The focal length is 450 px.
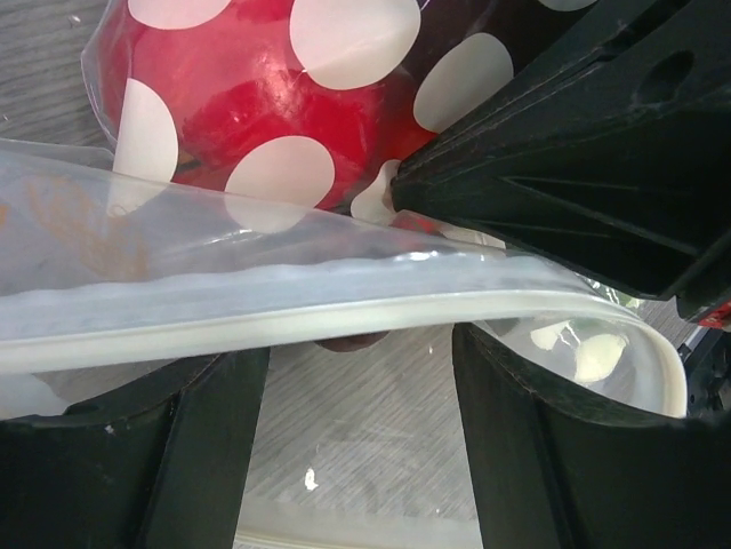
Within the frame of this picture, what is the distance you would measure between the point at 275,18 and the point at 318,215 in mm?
49

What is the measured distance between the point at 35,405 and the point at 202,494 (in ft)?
0.284

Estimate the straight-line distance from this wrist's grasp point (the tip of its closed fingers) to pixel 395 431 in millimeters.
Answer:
79

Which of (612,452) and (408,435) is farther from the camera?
(408,435)

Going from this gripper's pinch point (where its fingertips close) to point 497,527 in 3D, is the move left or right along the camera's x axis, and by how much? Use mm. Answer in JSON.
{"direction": "right", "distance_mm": 32}

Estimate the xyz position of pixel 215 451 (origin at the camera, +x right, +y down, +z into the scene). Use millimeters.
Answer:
(-33, 38, 97)

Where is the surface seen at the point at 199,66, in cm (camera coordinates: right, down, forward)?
(-3.7, -4.7, 10.0)

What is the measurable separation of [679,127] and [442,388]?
0.166 m

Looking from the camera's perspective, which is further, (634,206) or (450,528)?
(450,528)

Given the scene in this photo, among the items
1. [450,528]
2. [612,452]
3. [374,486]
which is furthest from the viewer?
[450,528]

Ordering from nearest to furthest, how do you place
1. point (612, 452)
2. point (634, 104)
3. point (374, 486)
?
point (612, 452), point (634, 104), point (374, 486)

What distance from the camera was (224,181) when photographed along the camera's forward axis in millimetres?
115

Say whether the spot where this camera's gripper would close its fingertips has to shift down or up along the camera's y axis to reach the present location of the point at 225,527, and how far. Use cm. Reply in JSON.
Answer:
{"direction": "down", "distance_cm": 4.2}

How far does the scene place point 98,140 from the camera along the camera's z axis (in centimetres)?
14.9

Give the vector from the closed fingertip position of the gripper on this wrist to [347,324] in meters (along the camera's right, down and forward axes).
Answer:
(-0.001, -0.008, -0.062)

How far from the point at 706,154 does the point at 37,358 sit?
0.128 m

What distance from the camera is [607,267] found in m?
0.118

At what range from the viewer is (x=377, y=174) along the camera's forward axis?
5.13 inches

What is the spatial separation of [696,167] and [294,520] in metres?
0.178

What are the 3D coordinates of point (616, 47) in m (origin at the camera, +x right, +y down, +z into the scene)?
(0.050, -0.046, 0.089)

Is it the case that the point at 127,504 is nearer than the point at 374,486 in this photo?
Yes

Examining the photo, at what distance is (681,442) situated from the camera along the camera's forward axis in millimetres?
44

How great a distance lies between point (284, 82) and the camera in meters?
0.104

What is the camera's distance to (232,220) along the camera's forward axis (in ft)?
0.370

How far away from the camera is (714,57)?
0.217ft

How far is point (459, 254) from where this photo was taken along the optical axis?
0.371 feet

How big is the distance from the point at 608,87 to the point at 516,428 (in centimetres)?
6.7
